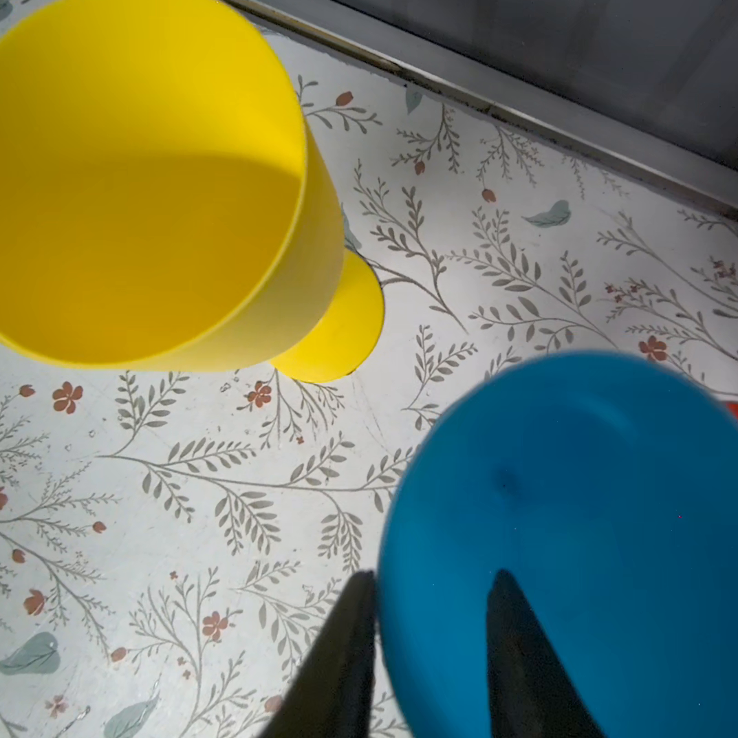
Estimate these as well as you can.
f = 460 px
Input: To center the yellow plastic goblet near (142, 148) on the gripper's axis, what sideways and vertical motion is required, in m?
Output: Shift 0.084 m to the left and 0.071 m up.
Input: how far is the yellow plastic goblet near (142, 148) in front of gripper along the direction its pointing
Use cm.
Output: 8.6 cm or so.
